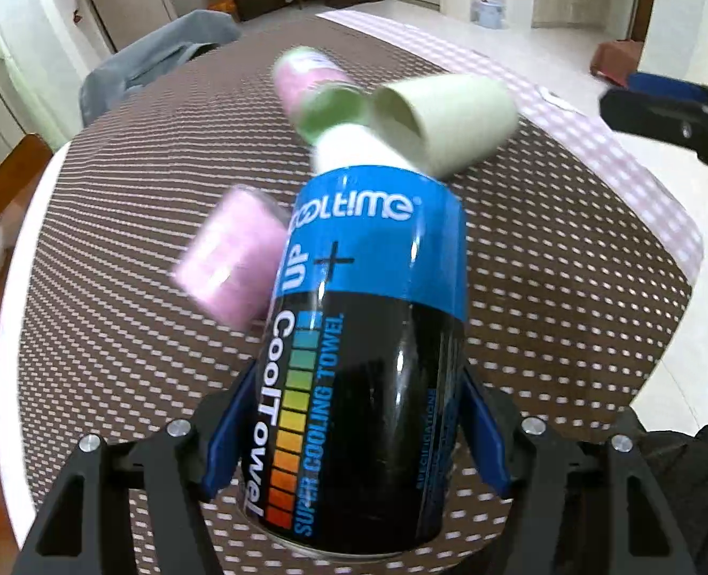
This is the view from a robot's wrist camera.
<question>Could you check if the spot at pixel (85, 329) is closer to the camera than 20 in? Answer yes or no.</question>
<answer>yes</answer>
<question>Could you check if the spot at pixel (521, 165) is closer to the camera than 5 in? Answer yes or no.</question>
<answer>no</answer>
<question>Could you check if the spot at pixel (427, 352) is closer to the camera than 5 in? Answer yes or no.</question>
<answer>yes</answer>
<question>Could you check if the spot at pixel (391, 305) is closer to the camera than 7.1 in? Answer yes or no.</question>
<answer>yes</answer>
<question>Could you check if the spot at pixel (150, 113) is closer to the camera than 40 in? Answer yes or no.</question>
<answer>yes</answer>
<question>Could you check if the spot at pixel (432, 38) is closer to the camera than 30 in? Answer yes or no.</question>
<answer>yes</answer>
